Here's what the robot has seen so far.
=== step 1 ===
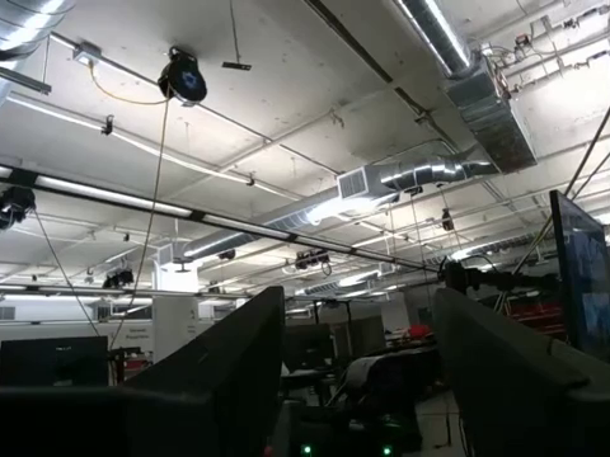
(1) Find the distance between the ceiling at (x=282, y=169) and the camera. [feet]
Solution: 12.4 ft.
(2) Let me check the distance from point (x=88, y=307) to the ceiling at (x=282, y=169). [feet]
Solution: 9.9 ft.
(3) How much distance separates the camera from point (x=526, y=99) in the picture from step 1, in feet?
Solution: 10.0 ft.
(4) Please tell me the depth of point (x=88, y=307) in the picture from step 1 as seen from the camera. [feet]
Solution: 16.2 ft.
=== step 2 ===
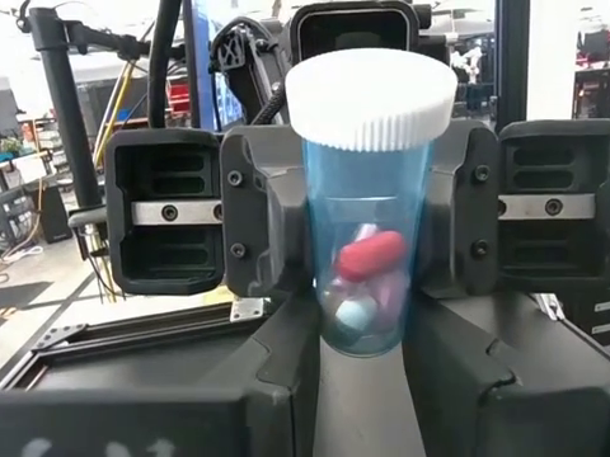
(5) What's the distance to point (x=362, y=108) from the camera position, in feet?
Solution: 0.2 ft.
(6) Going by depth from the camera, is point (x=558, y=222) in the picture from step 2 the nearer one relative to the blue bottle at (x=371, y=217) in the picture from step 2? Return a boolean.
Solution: False
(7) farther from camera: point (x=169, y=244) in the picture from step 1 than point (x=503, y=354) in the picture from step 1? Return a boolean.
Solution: True
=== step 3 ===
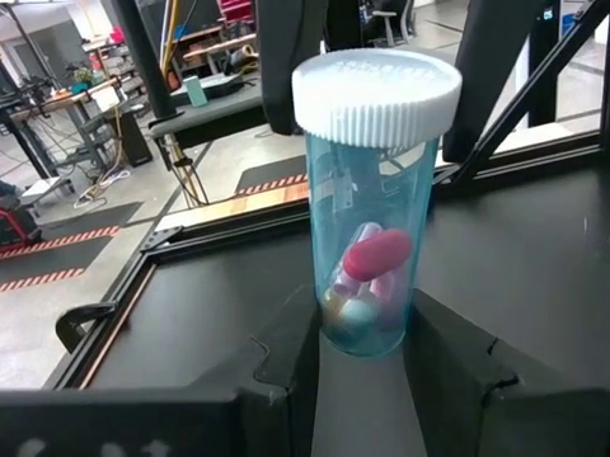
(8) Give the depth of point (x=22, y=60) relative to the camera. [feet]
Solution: 12.8 ft.
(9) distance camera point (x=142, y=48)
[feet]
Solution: 2.8 ft.
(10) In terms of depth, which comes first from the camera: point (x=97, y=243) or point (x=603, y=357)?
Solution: Point (x=603, y=357).
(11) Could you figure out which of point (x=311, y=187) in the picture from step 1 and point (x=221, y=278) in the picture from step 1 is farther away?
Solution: Point (x=221, y=278) in the picture from step 1.
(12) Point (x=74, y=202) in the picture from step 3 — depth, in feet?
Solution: 13.5 ft.
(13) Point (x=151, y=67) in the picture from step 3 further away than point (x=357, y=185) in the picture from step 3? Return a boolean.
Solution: True
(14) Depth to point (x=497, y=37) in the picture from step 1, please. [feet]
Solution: 8.3 ft.
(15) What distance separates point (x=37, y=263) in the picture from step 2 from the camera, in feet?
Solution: 12.4 ft.
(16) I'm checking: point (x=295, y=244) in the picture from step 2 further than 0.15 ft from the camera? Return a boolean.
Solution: True
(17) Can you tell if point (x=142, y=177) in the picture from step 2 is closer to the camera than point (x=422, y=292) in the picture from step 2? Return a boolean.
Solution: False
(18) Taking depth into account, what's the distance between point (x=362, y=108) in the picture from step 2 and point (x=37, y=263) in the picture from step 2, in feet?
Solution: 14.6 ft.
